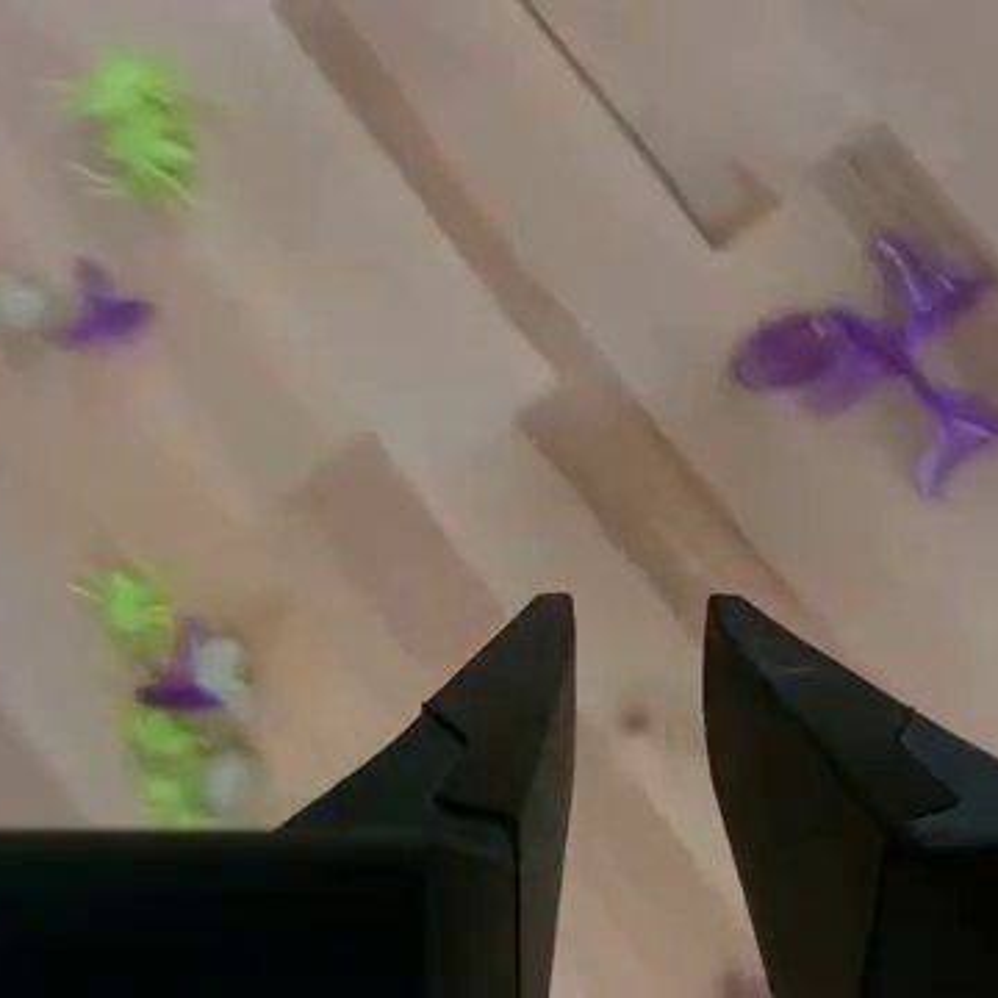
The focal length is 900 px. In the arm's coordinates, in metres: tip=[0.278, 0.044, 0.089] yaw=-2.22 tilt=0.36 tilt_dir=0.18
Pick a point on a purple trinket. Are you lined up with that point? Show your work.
Purple trinket: at (882, 356)
Where the gripper would land: (731, 526)
Error right in the image ≈ 0.030 m
Error up in the image ≈ 0.038 m
Image right, in the arm's axes = (cos(yaw), sin(yaw)) = (cos(-2.22), sin(-2.22)) = (-0.605, -0.797)
Image up, in the arm's axes = (-sin(yaw), cos(yaw)) = (0.797, -0.605)
Move = error right × image right + error up × image up = 0.030 × (-0.605, -0.797) + 0.038 × (0.797, -0.605) = (0.012, -0.047) m
New position = tip + move = (0.278, 0.044) + (0.012, -0.047) = (0.290, -0.003) m
Distance to move = √(0.012² + (-0.047)²) = 0.049 m
Lined up (within 0.02 m)? 0.049 ≥ 0.02, so no
